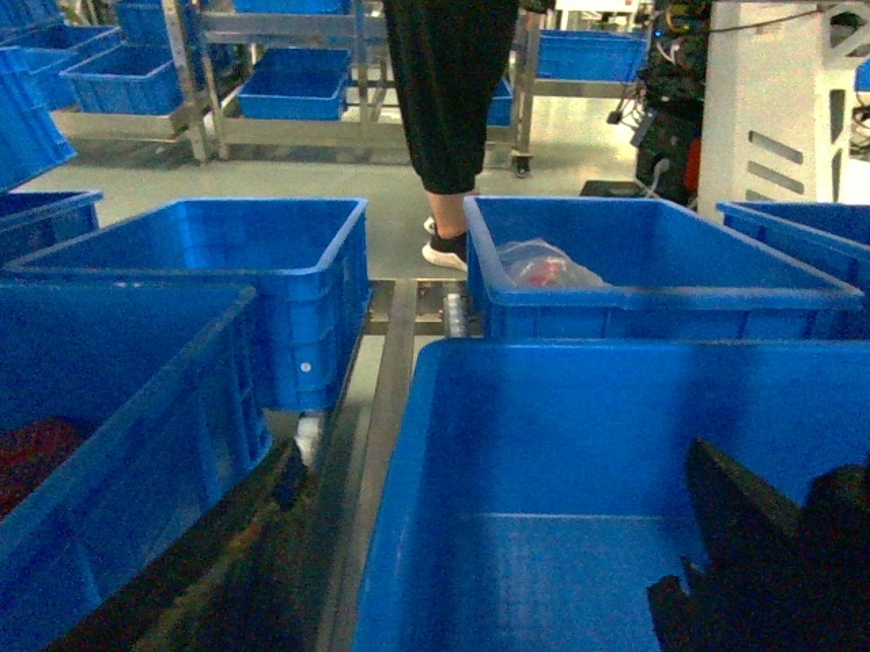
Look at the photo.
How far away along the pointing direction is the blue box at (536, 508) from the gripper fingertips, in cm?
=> About 24.6 cm
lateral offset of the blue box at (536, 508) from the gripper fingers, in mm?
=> Right 65 mm
